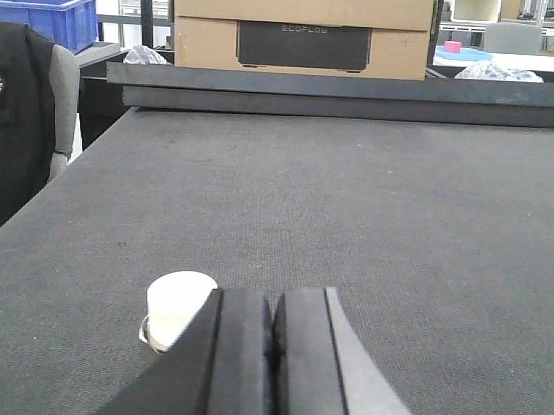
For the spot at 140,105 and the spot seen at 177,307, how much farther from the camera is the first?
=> 61.9 cm.
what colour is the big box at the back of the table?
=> Brown, with a black panel
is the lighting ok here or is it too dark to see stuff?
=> Fine, bright and even
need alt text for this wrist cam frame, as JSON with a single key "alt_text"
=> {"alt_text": "Gripper fingers over a dark grey work surface with a small white round object to the left and a cardboard box at the back"}
